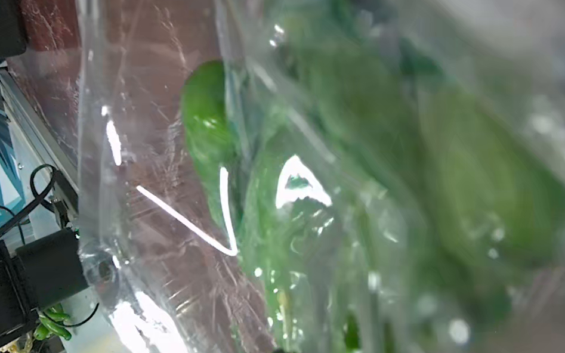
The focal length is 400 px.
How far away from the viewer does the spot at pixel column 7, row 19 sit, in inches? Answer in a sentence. The camera sees the spot at pixel column 7, row 19 at a depth of 15.0 in.
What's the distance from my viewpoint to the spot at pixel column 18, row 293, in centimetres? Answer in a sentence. The z-distance from the camera to the spot at pixel column 18, row 293 is 38.0 cm.
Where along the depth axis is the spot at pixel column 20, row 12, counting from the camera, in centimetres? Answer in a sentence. The camera sees the spot at pixel column 20, row 12 at a depth of 38.7 cm.
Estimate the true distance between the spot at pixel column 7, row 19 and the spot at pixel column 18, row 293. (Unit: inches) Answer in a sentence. The real-world distance between the spot at pixel column 7, row 19 and the spot at pixel column 18, row 293 is approximately 9.4 in.
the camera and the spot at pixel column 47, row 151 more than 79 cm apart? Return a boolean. False
